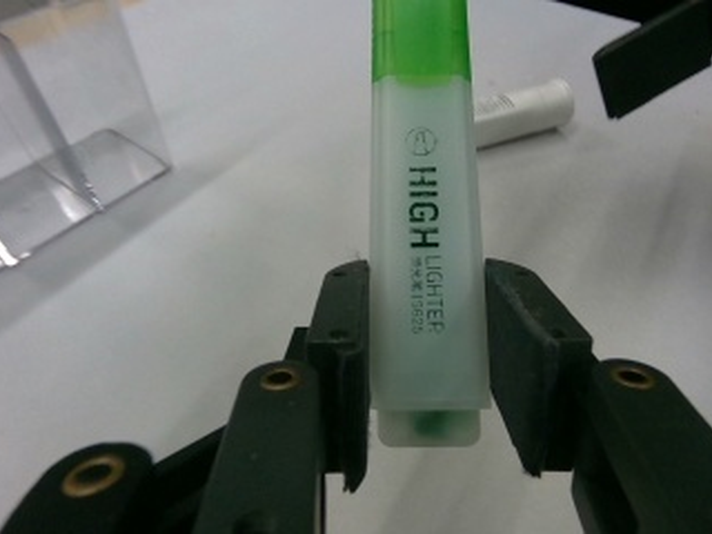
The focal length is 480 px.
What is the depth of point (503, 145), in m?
0.272
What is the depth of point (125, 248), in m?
0.211
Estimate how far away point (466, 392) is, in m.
0.083
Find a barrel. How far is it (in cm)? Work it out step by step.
Position in the image: (428, 223)
Endpoints: (370, 223), (479, 223)
Apparent size = 479 - 370 = 109 px
Physical size ≈ 2.0 cm
Depth = focal length × physical size / apparent size = 480 × 2.0 / 109 = 8.8 cm
